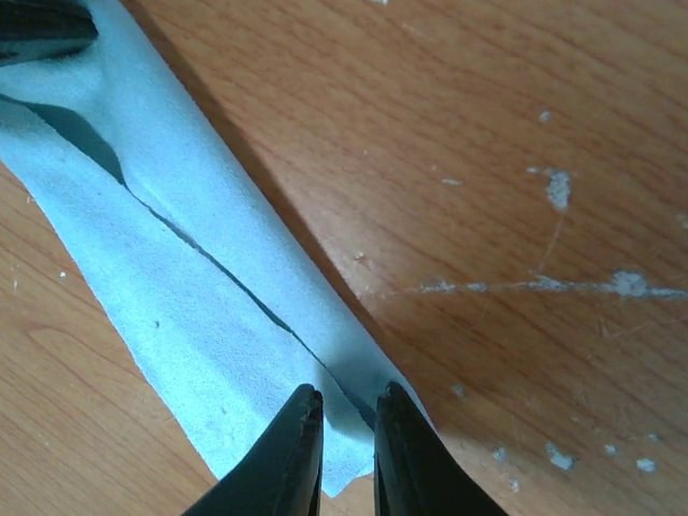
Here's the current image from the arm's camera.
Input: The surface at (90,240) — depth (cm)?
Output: 10.9
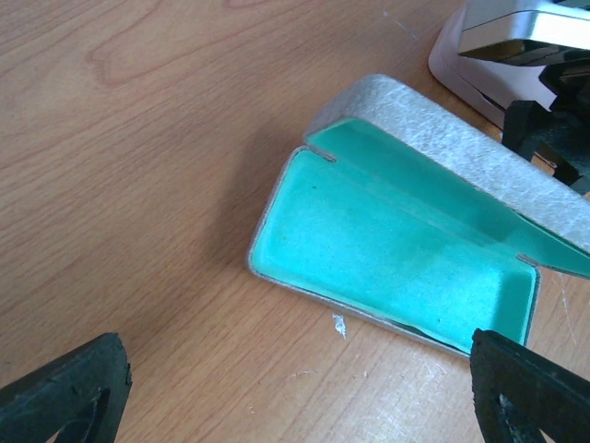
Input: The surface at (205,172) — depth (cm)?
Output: 18.6
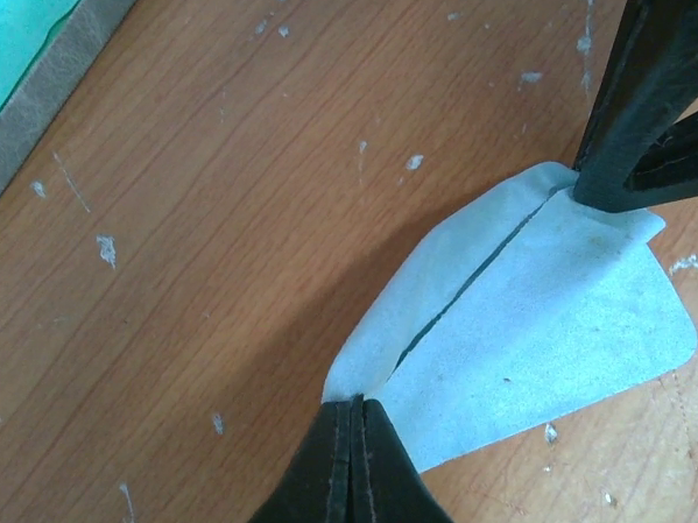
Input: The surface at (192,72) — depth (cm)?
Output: 16.7
